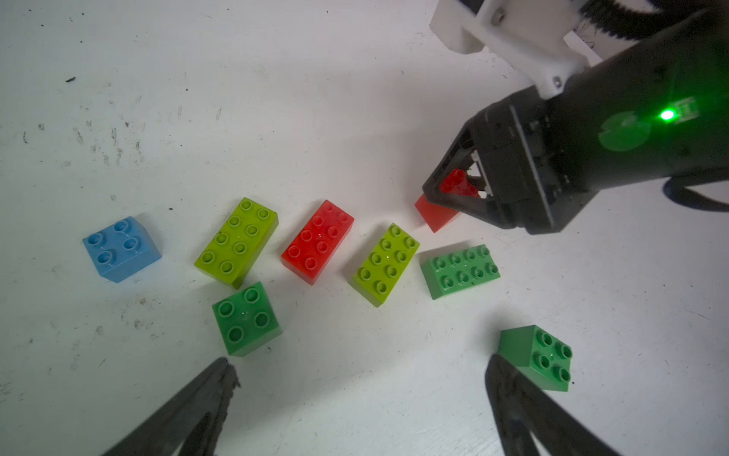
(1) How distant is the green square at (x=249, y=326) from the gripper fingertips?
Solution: Roughly 9.6 cm
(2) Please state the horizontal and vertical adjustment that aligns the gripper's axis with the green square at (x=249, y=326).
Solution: 7.0 cm to the left, then 3.8 cm down
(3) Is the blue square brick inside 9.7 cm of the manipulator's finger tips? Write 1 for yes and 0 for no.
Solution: 0
